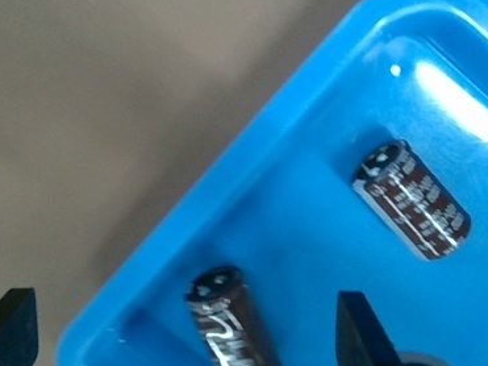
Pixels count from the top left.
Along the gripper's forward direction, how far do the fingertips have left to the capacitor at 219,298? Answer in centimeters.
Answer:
6.4
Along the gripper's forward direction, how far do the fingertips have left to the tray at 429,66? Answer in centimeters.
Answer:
6.4
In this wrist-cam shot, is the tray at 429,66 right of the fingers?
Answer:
yes
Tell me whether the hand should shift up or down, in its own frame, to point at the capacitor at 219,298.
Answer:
down
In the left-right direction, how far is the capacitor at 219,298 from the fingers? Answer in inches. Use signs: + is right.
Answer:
+0.4
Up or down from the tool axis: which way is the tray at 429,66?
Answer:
up
